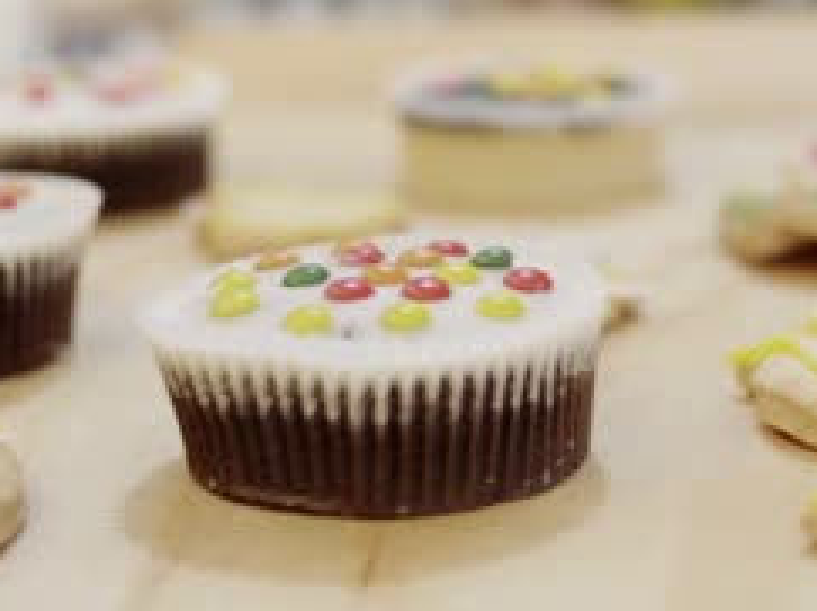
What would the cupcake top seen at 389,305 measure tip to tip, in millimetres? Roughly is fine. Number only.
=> 70
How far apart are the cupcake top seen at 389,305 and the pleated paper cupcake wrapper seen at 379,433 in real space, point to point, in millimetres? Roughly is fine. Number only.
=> 24
